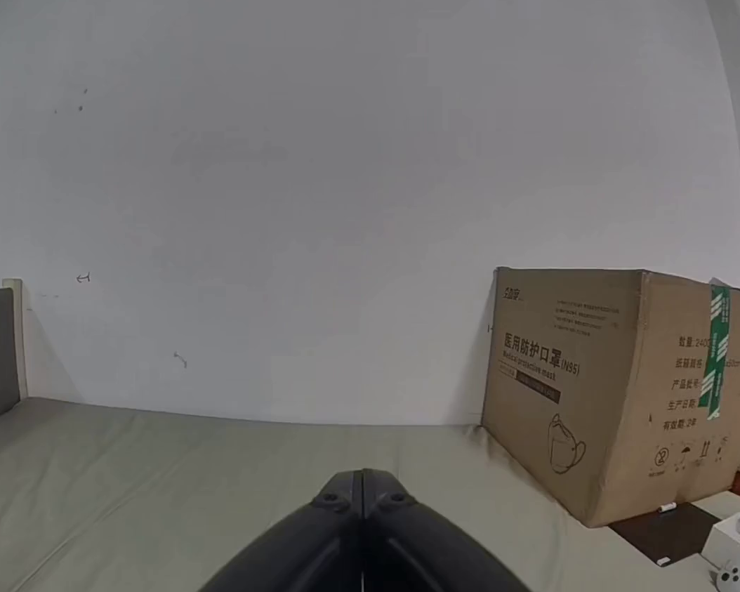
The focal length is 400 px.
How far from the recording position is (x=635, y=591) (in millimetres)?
406

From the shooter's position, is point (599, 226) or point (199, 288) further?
point (599, 226)

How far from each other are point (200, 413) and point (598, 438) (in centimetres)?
103.8

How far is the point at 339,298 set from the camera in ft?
3.672

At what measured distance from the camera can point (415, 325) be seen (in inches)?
45.50

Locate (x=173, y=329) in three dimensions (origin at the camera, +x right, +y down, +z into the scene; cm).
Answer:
(-56.4, 9.4, 105.4)

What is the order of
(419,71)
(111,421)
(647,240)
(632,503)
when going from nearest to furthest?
(632,503) → (111,421) → (419,71) → (647,240)

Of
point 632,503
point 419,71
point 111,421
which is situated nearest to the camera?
point 632,503

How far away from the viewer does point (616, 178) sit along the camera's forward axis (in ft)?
3.965

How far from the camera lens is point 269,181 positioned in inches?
42.22

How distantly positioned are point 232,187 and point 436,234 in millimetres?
601

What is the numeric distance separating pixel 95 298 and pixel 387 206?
3.004 feet

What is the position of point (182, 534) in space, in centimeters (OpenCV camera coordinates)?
(-30.2, 38.4, 52.1)

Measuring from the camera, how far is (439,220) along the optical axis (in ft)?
3.763

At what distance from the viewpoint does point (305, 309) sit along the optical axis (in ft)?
3.631

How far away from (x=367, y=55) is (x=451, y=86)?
0.274 m

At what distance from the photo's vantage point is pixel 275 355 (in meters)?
1.100

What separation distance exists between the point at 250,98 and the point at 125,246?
1.866 ft

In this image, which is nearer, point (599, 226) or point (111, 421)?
point (111, 421)

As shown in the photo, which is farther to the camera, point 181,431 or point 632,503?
point 181,431

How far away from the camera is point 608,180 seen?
120.5cm

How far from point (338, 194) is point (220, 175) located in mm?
343

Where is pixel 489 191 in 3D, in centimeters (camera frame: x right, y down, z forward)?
(36.3, -32.0, 116.0)
